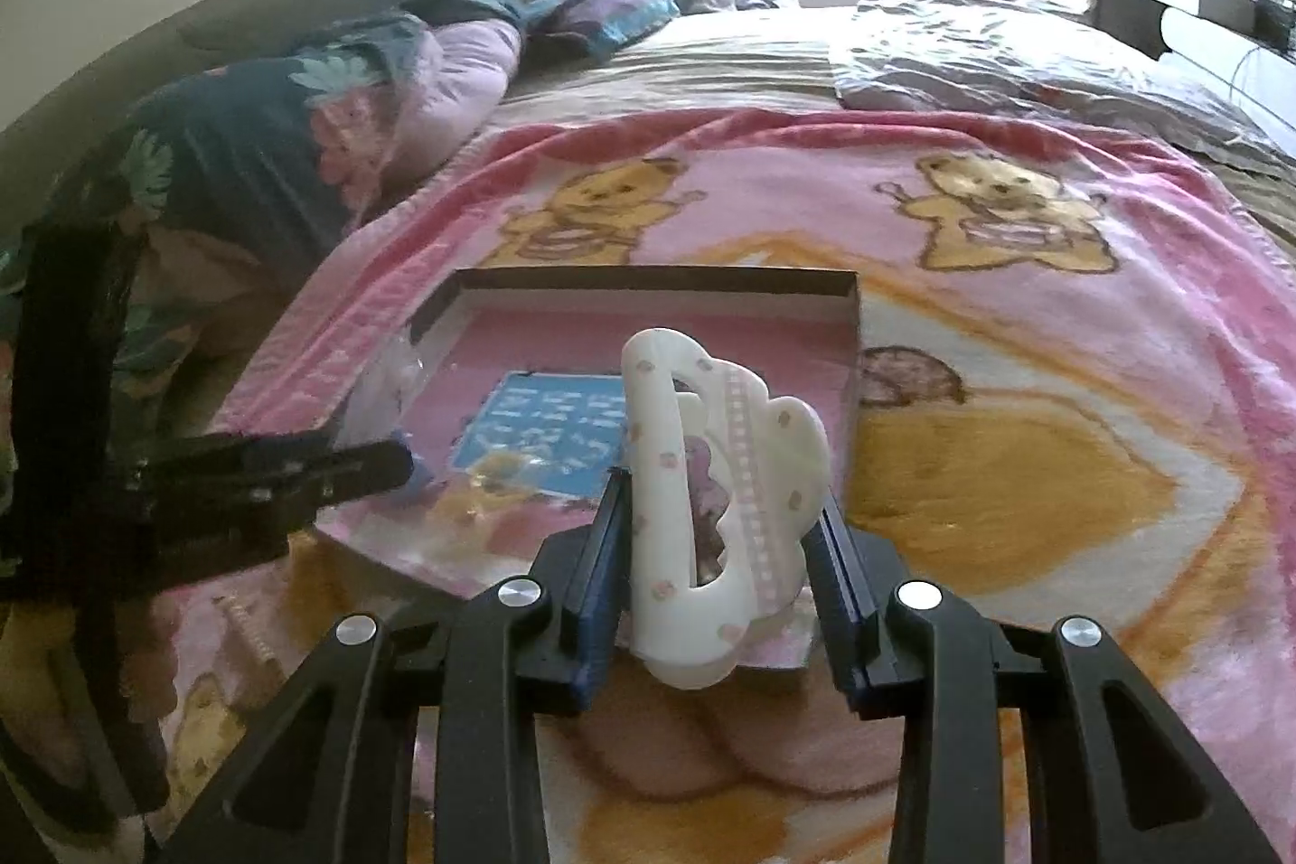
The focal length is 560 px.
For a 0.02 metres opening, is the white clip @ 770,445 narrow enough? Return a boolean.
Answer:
False
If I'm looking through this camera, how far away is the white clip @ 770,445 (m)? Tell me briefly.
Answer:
Roughly 0.102 metres.
